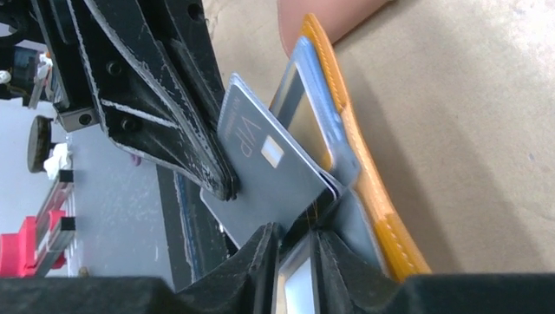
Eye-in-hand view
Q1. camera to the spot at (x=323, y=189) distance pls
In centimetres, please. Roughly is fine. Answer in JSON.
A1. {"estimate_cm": 12}

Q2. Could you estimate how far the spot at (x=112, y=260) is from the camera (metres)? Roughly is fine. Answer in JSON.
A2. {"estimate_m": 0.60}

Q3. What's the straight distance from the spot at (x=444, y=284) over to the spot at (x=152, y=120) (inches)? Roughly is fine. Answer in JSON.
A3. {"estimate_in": 6}

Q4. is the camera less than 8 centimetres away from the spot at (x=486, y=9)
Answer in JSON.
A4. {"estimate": false}

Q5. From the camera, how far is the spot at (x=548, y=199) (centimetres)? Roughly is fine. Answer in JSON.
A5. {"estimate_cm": 16}

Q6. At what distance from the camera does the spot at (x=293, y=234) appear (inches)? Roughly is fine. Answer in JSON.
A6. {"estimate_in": 6}

